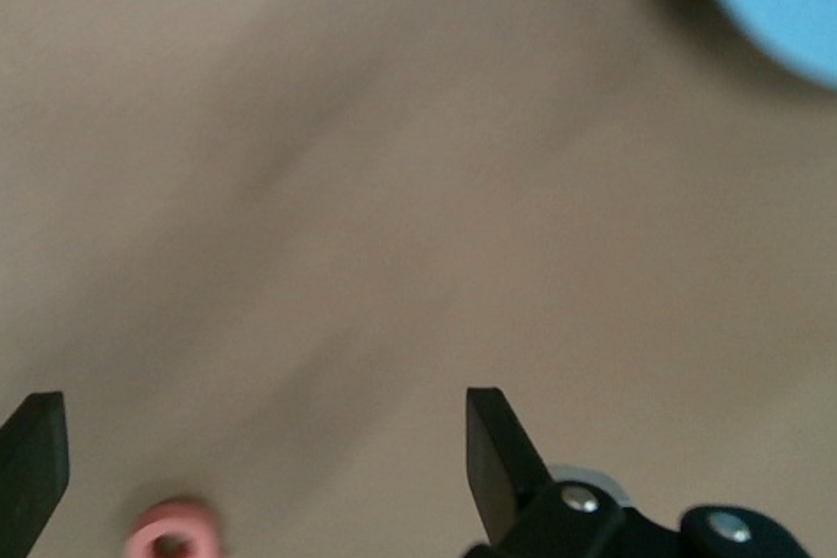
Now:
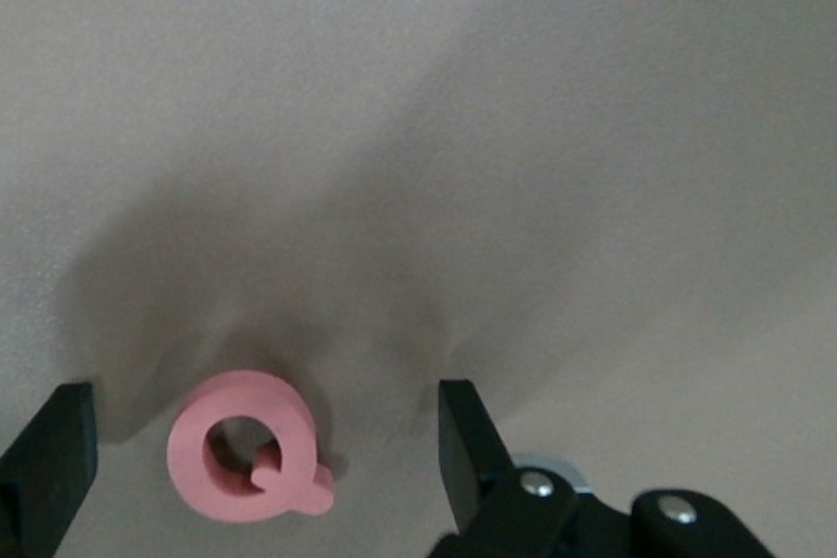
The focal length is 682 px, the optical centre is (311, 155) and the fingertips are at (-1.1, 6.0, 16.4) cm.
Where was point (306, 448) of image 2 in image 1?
[213, 546]
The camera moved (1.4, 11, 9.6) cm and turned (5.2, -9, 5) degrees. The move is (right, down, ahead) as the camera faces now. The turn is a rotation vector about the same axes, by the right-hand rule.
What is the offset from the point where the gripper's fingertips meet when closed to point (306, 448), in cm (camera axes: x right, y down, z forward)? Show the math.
Same point in image 1: (213, 546)
Lens distortion: small
Corrected for the turn = (213, 546) rotated by (-5.2, 9, -5) degrees = (357, 633)
Disparity in y = 633 - 448 = 185 px
Pixels from centre = 633 - 155 = 478 px
Depth = (focal length * move down - pixels from centre * move ahead) / disparity = (682 * 11 - 478 * 9.6) / 185 = (7502 - 4588.8) / 185 = 2913.2 / 185 = 15.7 cm
Right of the camera = (x - centre x) * depth / focal length = (306 - 311) * 15.7 / 682 = -0.1 cm
Down from the camera = (y - centre y) * depth / focal length = (448 - 155) * 15.7 / 682 = 6.7 cm
Offset = (right, down, depth) - fingertips = (-0.1, 6.7, 15.7) - (-1.1, 6.0, 16.4) = (1.0, 0.7, -0.7) cm
Would the fingertips close on that exact spot? yes
